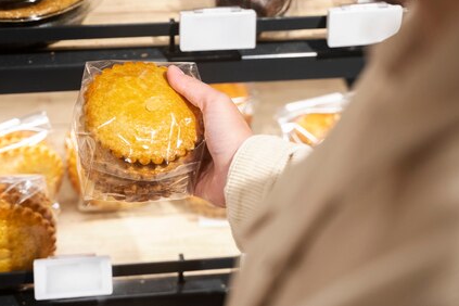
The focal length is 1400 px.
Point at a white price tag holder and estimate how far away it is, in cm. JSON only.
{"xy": [72, 277], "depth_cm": 132.2}
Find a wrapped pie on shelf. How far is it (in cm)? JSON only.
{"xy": [136, 132], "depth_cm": 119.5}
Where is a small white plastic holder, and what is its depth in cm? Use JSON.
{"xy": [362, 24], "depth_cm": 129.5}
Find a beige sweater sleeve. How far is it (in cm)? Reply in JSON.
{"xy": [256, 176], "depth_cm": 115.5}
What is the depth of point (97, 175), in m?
1.215
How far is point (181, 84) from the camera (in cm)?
122.1
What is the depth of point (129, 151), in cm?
118.9
